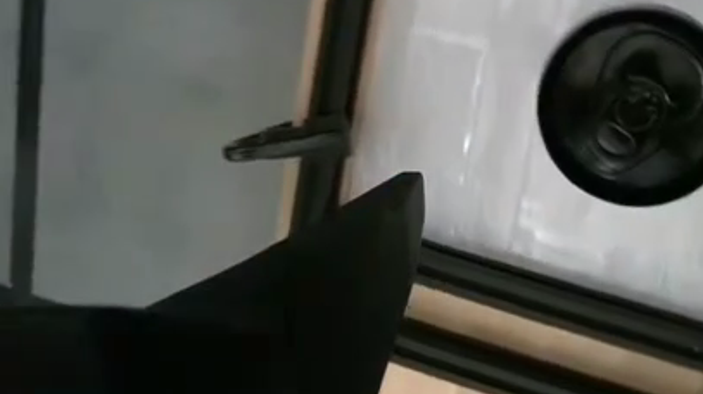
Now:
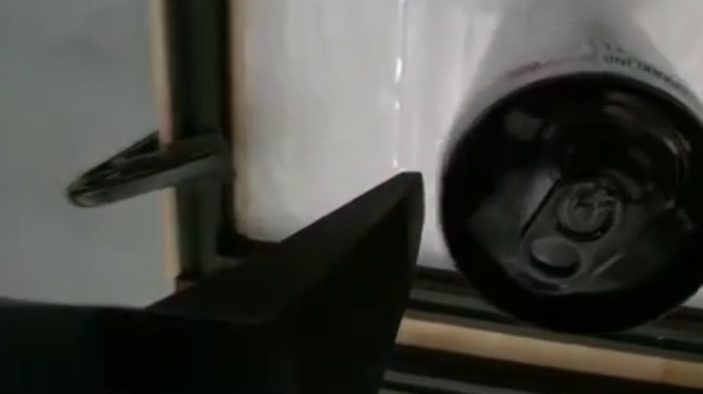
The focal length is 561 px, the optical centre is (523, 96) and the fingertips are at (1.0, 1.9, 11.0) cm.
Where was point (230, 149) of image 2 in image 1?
[348, 132]
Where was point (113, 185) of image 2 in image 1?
[259, 146]
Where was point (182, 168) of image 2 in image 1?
[312, 138]
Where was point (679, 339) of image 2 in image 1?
out of view
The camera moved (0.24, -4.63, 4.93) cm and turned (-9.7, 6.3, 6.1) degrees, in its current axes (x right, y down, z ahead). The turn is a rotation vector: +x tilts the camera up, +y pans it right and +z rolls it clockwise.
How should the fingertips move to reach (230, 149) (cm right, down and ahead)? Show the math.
Match in image 1: (348, 132)
Lens distortion: small
Without the rotation = (348, 132) rotated by (9.7, -6.3, -6.1) degrees = (277, 59)
Parallax in y = 59 - 149 = -90 px
Pixels from centre = 59 - 96 = -37 px
Depth = (focal length * move down - pixels from centre * move ahead) / parallax = (561 * (-4.63) - (-37) * 4.93) / (-90) = (-2597.43 - (-182.41)) / (-90) = -2415.02 / (-90) = 26.8 cm
Right of the camera ≈ -14.1 cm
Down from the camera ≈ 2.6 cm
Offset = (right, down, depth) - fingertips = (-14.1, 2.6, 26.8) - (1.0, 1.9, 11.0) = (-15.1, 0.7, 15.8) cm
Would closing now pinch that exact spot? no
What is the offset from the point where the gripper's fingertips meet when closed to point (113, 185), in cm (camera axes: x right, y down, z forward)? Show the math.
Match in image 1: (259, 146)
Lens distortion: small
Without the rotation = (259, 146) rotated by (9.7, -6.3, -6.1) degrees = (183, 84)
Parallax in y = 84 - 185 = -101 px
Pixels from centre = 84 - 96 = -12 px
Depth = (focal length * move down - pixels from centre * move ahead) / parallax = (561 * (-4.63) - (-12) * 4.93) / (-101) = (-2597.43 - (-59.16)) / (-101) = -2538.27 / (-101) = 25.1 cm
Right of the camera ≈ -18.6 cm
Down from the camera ≈ 4.0 cm
Offset = (right, down, depth) - fingertips = (-18.6, 4.0, 25.1) - (1.0, 1.9, 11.0) = (-19.6, 2.1, 14.1) cm
Would closing now pinch that exact spot? no
